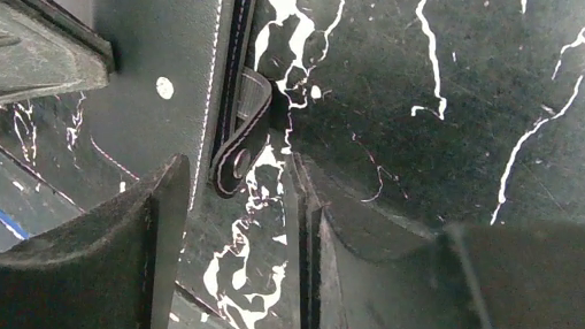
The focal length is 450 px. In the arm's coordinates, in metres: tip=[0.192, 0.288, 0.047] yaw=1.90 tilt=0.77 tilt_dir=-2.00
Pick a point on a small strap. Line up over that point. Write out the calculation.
Small strap: pixel (238, 154)
Where the gripper would land: (244, 155)
Error right in the picture ≈ -0.004 m
Error up in the picture ≈ -0.002 m
Picture right, in the arm's axes = (cos(yaw), sin(yaw)) = (cos(1.90), sin(1.90)) = (-0.323, 0.946)
Picture up, in the arm's axes = (-sin(yaw), cos(yaw)) = (-0.946, -0.323)
Move = error right · picture right + error up · picture up = -0.004 · (-0.323, 0.946) + (-0.002) · (-0.946, -0.323) = (0.003, -0.003) m
Goal = tip + move = (0.192, 0.288) + (0.003, -0.003) = (0.195, 0.285) m
Distance to move = √(0.003² + (-0.003)²) = 0.004 m
Lined up to begin with (within 0.02 m)? 0.004 < 0.02, so yes
